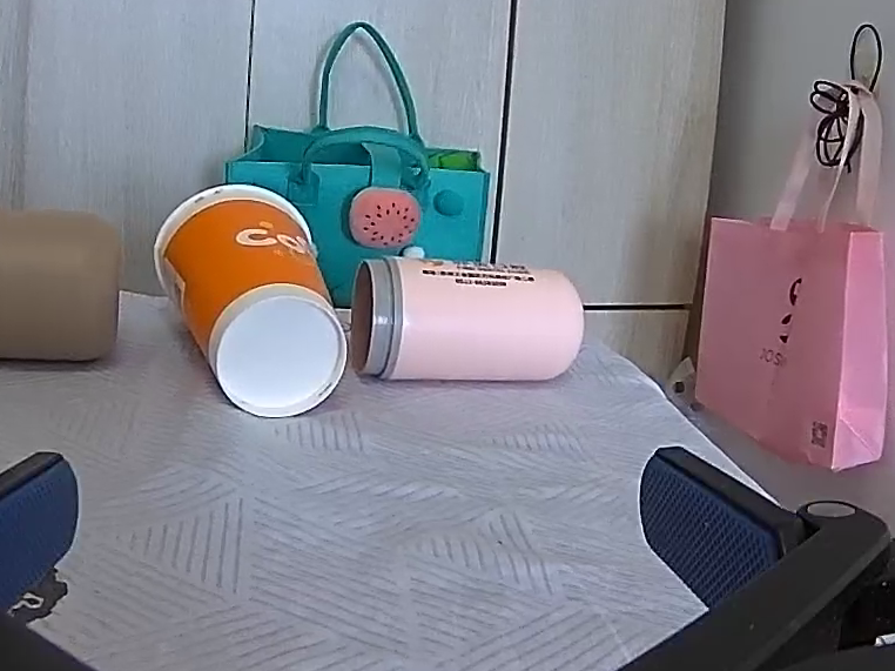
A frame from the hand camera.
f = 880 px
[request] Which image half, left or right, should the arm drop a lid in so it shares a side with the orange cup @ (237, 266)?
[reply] left
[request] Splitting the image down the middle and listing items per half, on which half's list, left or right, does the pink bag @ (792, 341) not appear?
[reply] left
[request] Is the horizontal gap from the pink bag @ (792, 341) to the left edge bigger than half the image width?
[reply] yes
